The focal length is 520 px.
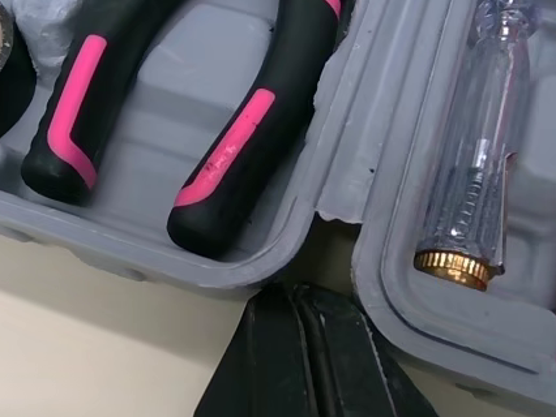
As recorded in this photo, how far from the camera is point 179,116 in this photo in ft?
0.36

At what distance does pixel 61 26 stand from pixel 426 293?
8.9 cm

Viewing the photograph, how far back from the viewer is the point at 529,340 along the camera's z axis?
0.247ft

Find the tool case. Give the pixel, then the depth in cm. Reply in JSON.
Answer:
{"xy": [90, 245], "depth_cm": 8.1}

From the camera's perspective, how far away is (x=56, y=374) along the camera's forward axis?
0.300ft

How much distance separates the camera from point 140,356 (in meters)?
0.09

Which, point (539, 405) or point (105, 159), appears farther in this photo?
point (105, 159)

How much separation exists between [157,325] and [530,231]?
0.07m

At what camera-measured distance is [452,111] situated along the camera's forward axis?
0.321 feet

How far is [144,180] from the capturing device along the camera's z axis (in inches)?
4.07

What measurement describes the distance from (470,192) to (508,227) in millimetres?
12

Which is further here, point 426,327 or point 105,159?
point 105,159

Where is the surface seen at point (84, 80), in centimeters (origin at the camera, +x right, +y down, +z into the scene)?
(-3.7, -2.4, 9.6)

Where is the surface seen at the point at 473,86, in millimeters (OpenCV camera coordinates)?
(37, -23, 102)

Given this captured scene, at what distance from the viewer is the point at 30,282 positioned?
99mm

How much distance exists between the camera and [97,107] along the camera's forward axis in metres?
0.10

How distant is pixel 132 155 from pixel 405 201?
56 mm
